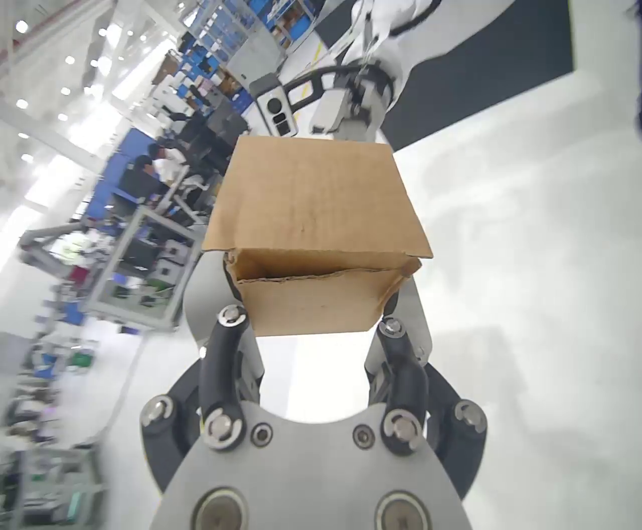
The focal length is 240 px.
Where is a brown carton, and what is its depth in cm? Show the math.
Position in the image: (319, 229)
Edges: (205, 236), (425, 236)
Size in pixels = 425 - 205 = 220 px
Physical size ≈ 8.5 cm
Distance = focal length × physical size / size in pixels = 240 × 8.5 / 220 = 9.3 cm
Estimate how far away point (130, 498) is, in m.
1.938
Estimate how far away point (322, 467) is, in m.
0.056
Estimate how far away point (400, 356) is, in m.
0.080
